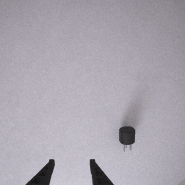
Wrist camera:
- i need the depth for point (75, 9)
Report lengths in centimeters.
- Its depth is about 24 cm.
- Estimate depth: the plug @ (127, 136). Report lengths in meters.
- Around 0.24 m.
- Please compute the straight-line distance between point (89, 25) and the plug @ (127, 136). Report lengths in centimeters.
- Roughly 21 cm.
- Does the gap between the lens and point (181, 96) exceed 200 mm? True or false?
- true
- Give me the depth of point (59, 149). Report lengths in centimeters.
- Looks like 26 cm.
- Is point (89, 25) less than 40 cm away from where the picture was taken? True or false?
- true
